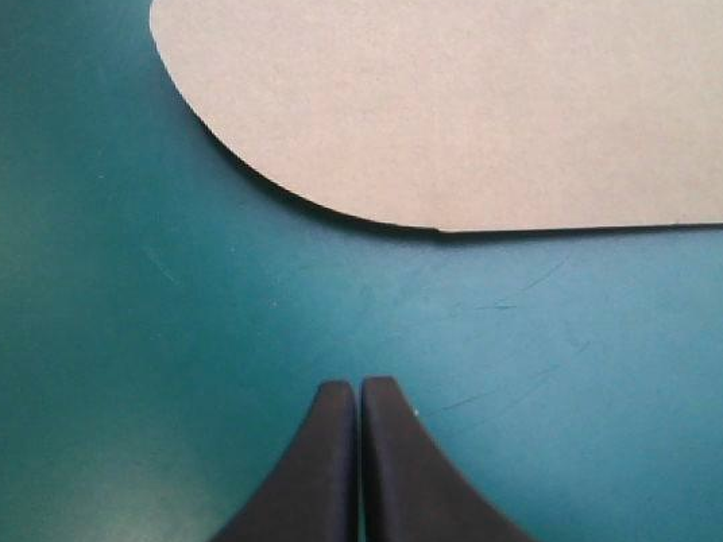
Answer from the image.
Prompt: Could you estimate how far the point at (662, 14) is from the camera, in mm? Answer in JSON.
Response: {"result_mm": 220}

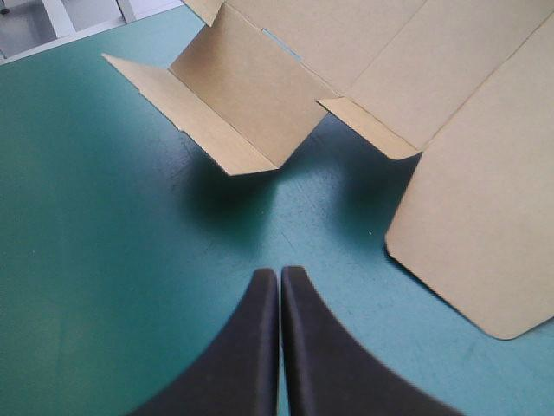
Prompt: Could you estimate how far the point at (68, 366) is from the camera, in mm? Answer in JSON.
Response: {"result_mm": 356}

